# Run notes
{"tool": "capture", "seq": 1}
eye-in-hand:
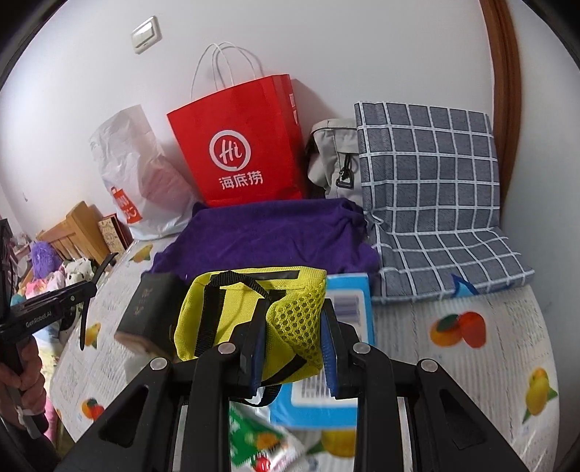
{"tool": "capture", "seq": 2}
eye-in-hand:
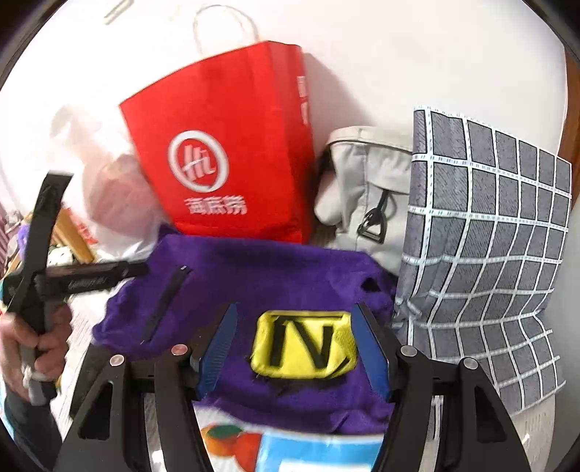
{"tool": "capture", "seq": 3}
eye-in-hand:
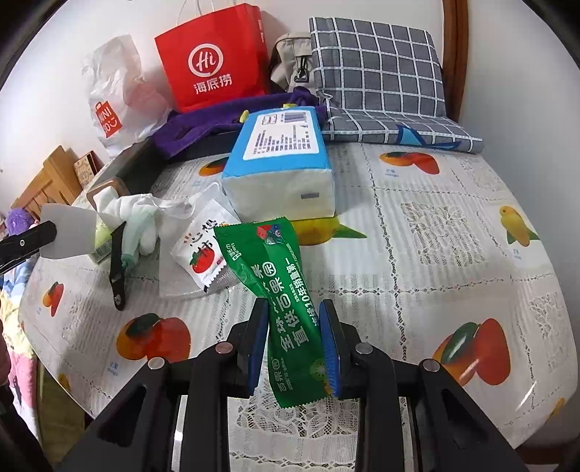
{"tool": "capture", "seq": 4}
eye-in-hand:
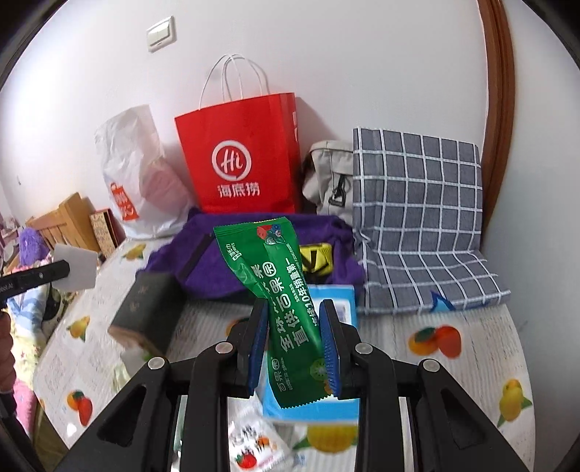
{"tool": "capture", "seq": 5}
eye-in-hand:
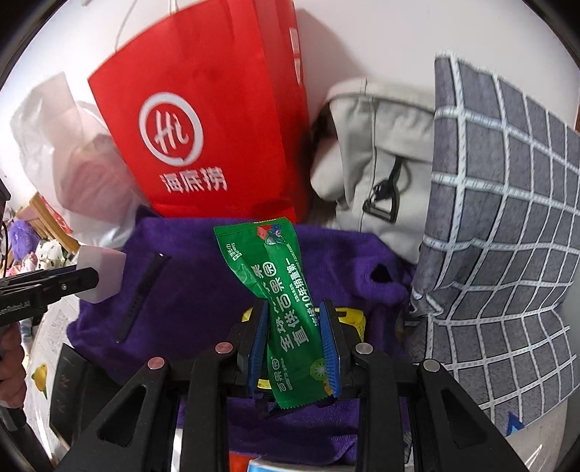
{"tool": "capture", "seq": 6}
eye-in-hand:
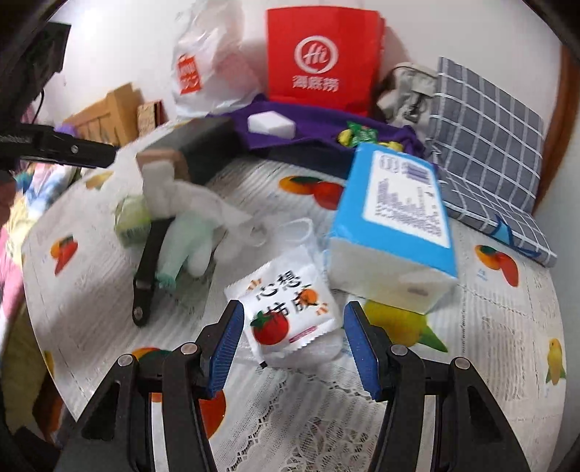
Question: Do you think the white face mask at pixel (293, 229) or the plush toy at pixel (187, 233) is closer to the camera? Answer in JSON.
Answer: {"estimate": "plush toy"}

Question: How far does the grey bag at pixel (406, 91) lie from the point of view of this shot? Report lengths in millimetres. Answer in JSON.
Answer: {"estimate_mm": 324}

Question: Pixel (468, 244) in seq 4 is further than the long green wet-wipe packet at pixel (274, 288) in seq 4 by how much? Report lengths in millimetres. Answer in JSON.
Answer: {"estimate_mm": 209}

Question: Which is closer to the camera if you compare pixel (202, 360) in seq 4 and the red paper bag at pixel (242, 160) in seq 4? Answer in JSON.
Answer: {"estimate": "pixel (202, 360) in seq 4"}

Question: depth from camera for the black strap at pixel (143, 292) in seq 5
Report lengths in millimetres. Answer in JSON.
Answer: {"estimate_mm": 237}

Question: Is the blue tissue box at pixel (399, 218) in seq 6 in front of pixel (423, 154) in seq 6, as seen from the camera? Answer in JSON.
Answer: {"estimate": true}

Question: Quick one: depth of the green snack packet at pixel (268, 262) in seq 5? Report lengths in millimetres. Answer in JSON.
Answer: {"estimate_mm": 135}

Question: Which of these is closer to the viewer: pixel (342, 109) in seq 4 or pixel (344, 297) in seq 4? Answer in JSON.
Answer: {"estimate": "pixel (344, 297) in seq 4"}

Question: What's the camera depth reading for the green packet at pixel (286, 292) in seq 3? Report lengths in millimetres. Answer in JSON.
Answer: {"estimate_mm": 124}

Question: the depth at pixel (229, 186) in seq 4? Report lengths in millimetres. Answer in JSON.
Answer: {"estimate_mm": 454}

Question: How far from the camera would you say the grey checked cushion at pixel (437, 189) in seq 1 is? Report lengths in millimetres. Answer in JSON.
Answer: {"estimate_mm": 296}

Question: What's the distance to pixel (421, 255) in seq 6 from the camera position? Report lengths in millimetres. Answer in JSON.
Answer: {"estimate_mm": 118}

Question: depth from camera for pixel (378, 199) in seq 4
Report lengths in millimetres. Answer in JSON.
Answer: {"estimate_mm": 340}

